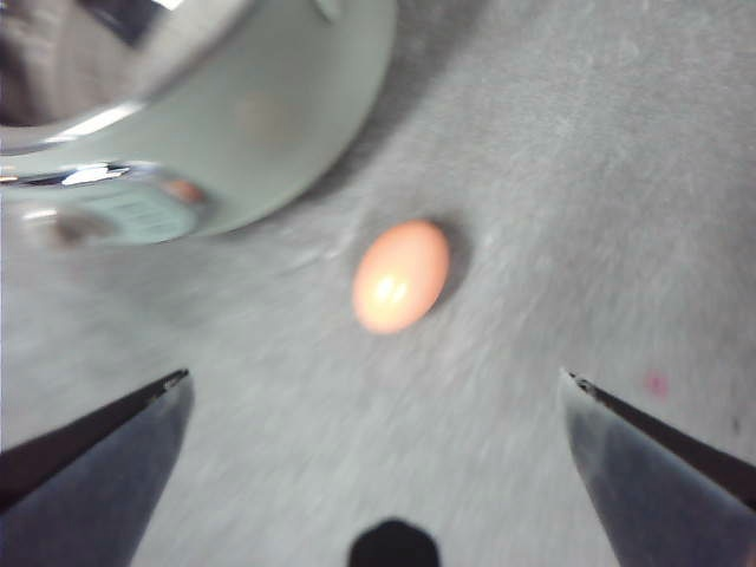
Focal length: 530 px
> Can you tell me the distance from the gripper's fingers to the pot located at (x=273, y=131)?
(A) 2.8 in
(B) 6.0 in
B
> How far is the egg from my fingertips?
(A) 3.0 in
(B) 5.1 in
B
